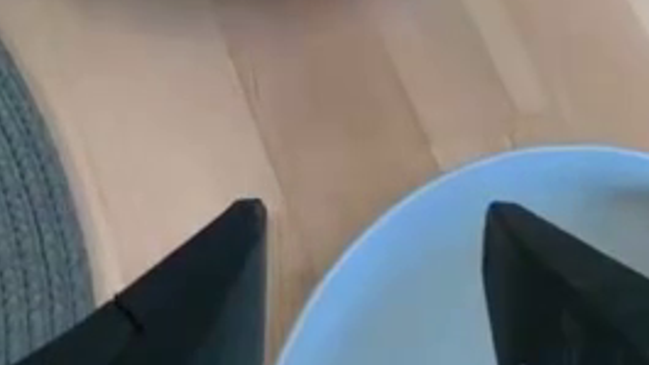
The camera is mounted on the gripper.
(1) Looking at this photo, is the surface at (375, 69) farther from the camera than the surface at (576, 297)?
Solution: Yes
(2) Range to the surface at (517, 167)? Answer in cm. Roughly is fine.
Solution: 22
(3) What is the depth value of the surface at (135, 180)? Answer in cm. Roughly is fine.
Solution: 21
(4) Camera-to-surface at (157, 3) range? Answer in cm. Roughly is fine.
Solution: 22
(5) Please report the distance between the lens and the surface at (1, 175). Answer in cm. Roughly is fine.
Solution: 20
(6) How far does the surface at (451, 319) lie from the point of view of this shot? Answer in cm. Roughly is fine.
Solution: 21
